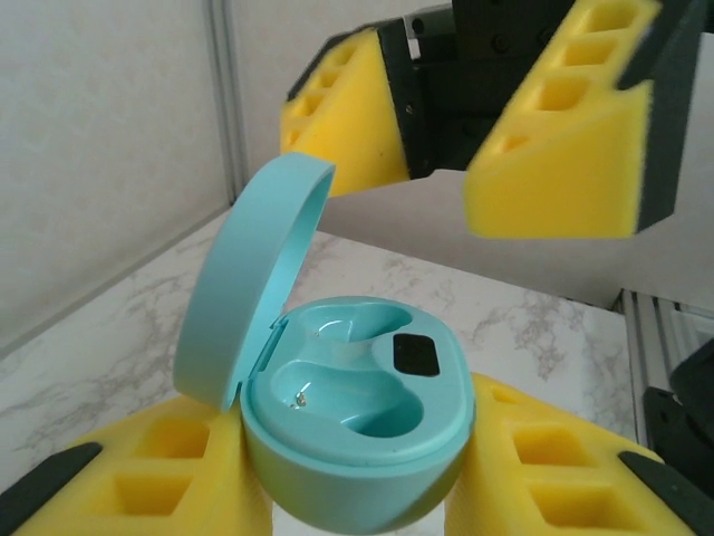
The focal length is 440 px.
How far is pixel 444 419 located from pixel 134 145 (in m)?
0.716

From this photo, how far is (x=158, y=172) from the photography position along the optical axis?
28.07 inches

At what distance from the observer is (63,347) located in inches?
21.16

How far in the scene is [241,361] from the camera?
0.067m

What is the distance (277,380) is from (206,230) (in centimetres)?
76.1

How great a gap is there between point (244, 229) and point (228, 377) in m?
0.022

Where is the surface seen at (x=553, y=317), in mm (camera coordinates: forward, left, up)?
(626, -288, -73)

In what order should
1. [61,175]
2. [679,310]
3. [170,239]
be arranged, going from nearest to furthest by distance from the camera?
1. [61,175]
2. [679,310]
3. [170,239]

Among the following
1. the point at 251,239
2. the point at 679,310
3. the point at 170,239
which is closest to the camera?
the point at 251,239

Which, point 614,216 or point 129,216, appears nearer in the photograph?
point 614,216

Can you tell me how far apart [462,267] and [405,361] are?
73.9cm

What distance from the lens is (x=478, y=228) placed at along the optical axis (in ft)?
0.310

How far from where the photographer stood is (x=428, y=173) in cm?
18.6

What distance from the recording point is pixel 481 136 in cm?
16.9

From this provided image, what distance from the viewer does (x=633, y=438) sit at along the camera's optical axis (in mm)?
466

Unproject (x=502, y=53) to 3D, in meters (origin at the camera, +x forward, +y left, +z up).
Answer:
(0.145, -0.050, 0.072)

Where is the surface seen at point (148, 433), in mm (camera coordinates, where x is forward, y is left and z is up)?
(64, 30, -25)

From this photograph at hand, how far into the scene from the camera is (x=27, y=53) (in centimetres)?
48.6

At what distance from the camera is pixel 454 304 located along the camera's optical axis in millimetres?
641

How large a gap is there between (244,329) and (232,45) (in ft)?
2.663

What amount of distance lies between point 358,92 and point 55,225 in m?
0.585

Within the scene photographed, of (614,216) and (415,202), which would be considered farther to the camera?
(415,202)
